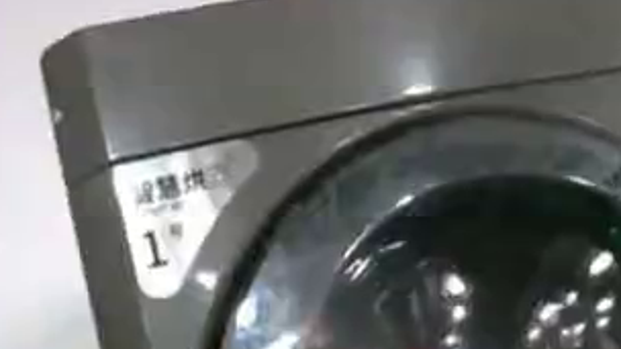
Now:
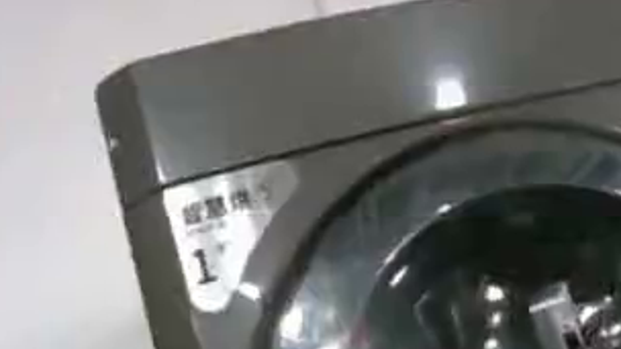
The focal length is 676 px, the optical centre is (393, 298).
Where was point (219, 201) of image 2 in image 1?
[172, 180]
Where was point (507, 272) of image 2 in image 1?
[472, 265]
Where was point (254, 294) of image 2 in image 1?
[208, 281]
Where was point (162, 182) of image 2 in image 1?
[111, 159]
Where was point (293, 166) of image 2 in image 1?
[253, 146]
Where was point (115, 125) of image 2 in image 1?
[61, 96]
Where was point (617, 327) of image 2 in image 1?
[580, 326]
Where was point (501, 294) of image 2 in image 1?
[465, 288]
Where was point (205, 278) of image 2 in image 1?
[155, 262]
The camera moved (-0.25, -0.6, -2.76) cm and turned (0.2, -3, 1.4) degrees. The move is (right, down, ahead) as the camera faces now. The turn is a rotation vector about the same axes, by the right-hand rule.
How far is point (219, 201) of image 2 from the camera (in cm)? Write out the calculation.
Same point in image 1: (172, 180)
Lens distortion: small
Corrected for the turn = (172, 180) rotated by (-0.2, 3, -1.4) degrees = (208, 189)
Disparity in y = 189 - 201 = -12 px
Pixels from centre = 189 - 298 = -109 px
Depth = (focal length * move down - pixels from centre * move ahead) / disparity = (676 * (-0.6) - (-109) * (-2.76)) / (-12) = (-405.6 - 300.84) / (-12) = -706.44 / (-12) = 58.9 cm
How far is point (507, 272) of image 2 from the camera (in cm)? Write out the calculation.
Same point in image 1: (472, 265)
Lens distortion: small
Corrected for the turn = (472, 265) rotated by (-0.2, 3, -1.4) degrees = (507, 265)
Disparity in y = 265 - 272 = -7 px, too small to triangulate
Estimated depth ~ 63.2 cm
